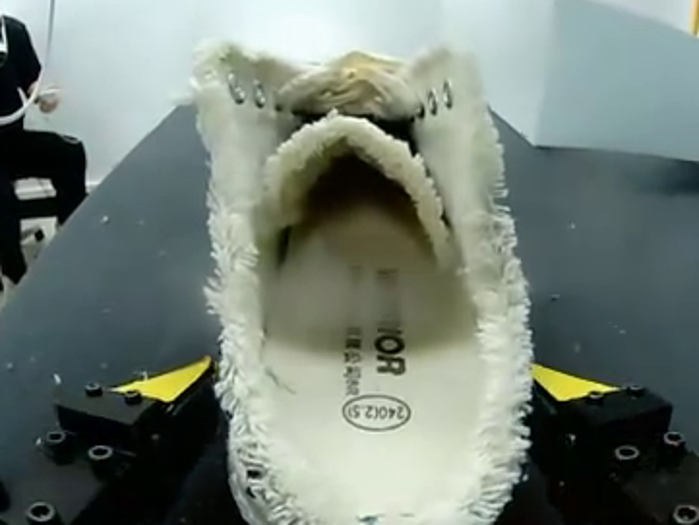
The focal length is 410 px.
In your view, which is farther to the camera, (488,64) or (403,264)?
(488,64)

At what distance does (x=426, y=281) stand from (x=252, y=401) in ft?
0.261

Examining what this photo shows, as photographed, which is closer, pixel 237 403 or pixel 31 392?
pixel 237 403

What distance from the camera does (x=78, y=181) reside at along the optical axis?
1242 mm

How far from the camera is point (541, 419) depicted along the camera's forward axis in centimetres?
8.4

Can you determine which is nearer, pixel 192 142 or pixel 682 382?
pixel 682 382

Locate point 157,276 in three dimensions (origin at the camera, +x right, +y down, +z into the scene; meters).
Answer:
(-0.092, 0.008, 0.181)

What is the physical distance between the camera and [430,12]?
1.241m

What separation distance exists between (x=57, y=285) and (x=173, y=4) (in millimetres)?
1493

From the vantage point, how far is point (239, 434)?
76mm

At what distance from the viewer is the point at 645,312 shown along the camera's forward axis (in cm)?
15.9

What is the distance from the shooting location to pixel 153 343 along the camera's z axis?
148 millimetres

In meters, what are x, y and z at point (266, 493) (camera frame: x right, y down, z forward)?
(-0.016, 0.044, 0.069)

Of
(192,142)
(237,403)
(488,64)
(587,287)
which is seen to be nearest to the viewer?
(237,403)

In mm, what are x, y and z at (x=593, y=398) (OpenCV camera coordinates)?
(52, 31, 74)

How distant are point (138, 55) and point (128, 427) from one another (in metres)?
1.697

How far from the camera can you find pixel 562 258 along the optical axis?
19.5 centimetres

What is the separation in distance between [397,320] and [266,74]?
9.8 cm

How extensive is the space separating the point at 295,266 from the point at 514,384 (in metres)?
0.086

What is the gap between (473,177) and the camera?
3.95 inches

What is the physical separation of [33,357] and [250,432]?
13.0cm

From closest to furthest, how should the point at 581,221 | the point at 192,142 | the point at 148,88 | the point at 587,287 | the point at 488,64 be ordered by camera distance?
the point at 587,287, the point at 581,221, the point at 192,142, the point at 488,64, the point at 148,88

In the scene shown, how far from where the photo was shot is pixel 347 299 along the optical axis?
135mm
